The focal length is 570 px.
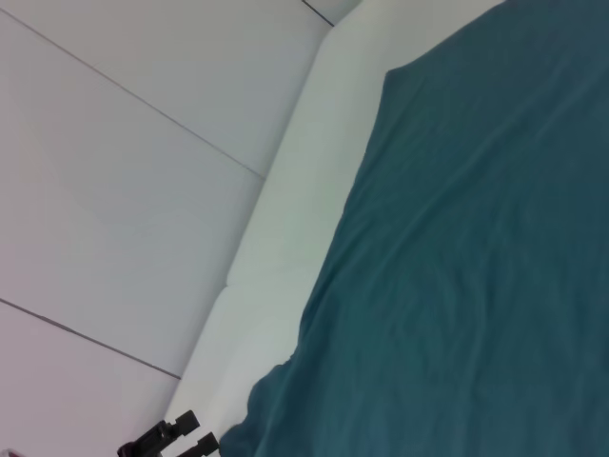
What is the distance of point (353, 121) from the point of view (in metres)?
0.83

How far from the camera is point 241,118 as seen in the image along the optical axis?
3.394 feet

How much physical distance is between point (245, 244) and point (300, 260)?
22.6 centimetres

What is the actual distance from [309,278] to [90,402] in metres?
0.38

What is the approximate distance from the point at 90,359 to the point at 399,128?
0.54 m

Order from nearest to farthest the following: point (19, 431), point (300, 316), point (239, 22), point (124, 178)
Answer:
point (300, 316), point (19, 431), point (124, 178), point (239, 22)

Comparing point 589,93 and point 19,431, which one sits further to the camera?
point 19,431

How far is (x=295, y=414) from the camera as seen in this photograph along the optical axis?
0.56 m

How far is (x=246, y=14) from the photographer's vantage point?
1062 mm

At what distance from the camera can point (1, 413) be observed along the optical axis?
0.76m

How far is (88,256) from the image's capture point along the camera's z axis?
2.787 ft

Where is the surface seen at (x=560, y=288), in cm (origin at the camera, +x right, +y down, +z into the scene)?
(16.7, 3.9, 38.8)

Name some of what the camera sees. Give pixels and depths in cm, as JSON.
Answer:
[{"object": "tiled floor", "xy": [113, 190], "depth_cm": 89.1}, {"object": "shirt", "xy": [476, 237], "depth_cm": 48.5}]

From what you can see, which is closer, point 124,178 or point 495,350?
point 495,350

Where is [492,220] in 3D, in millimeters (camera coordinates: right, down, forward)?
(151, -9, 478)

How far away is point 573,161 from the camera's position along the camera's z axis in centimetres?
43.8

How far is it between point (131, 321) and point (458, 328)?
57.0cm

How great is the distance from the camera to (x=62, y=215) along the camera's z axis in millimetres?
843
